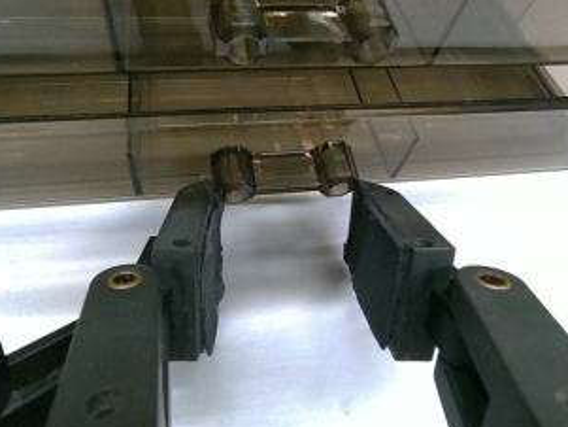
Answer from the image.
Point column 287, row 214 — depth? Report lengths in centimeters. 11.9 centimeters.
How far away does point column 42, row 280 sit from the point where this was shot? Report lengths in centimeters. Point column 42, row 280 sits about 9.8 centimeters away.
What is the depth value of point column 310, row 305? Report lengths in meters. It's 0.108 meters away.
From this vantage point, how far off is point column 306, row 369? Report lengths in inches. The depth is 3.9 inches.
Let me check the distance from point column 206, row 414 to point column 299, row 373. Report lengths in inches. About 0.9 inches apart.
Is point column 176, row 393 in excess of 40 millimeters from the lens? yes
